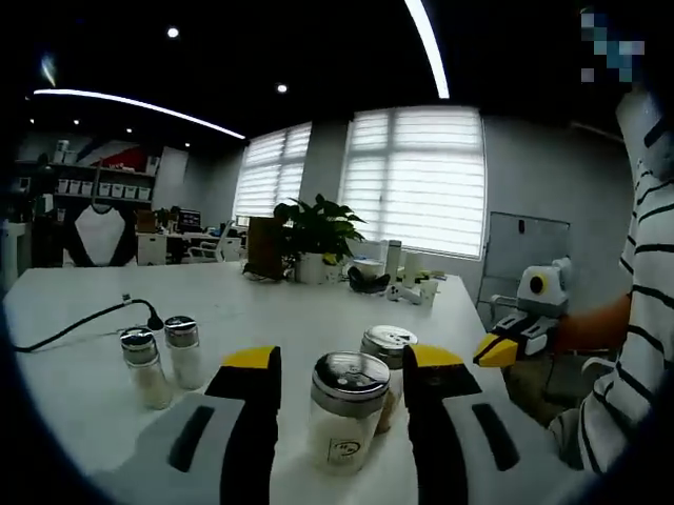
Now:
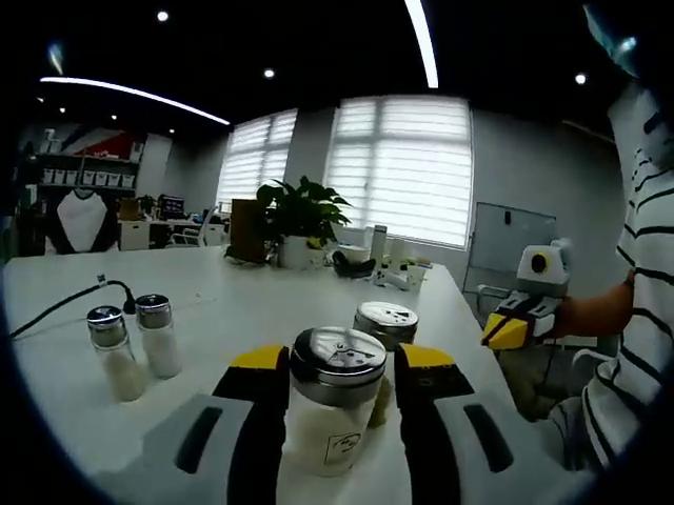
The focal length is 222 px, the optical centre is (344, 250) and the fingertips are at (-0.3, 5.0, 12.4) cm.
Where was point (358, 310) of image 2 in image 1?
[365, 335]
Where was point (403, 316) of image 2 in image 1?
[405, 339]
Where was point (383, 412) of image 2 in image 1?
[388, 421]
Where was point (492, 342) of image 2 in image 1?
[483, 360]
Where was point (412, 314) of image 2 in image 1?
[412, 336]
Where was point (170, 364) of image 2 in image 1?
[195, 378]
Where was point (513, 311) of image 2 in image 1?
[507, 331]
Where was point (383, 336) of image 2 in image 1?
[386, 357]
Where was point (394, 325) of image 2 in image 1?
[395, 348]
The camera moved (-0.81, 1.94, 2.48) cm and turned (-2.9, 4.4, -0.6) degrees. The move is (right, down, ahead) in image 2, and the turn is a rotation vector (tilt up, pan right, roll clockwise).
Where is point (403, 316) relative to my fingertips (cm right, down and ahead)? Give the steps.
Match in image 1: (405, 339)
Lens distortion: too large to triangulate
Depth ≈ 17.3 cm
Right of the camera ≈ 4.9 cm
Down from the camera ≈ 5.5 cm
From the fingertips = (right, down, depth) - fingertips = (4.9, 5.5, 17.3) - (-0.3, 5.0, 12.4) = (5.2, 0.5, 4.9) cm
Would closing now pinch that exact spot? no
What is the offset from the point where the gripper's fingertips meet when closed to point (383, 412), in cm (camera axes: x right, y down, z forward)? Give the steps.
Match in image 1: (388, 421)
Lens distortion: too large to triangulate
Depth ≈ 16.7 cm
Right of the camera ≈ 3.8 cm
Down from the camera ≈ 15.5 cm
From the fingertips = (right, down, depth) - fingertips = (3.8, 15.5, 16.7) - (-0.3, 5.0, 12.4) = (4.1, 10.5, 4.3) cm
Would closing now pinch that exact spot? no
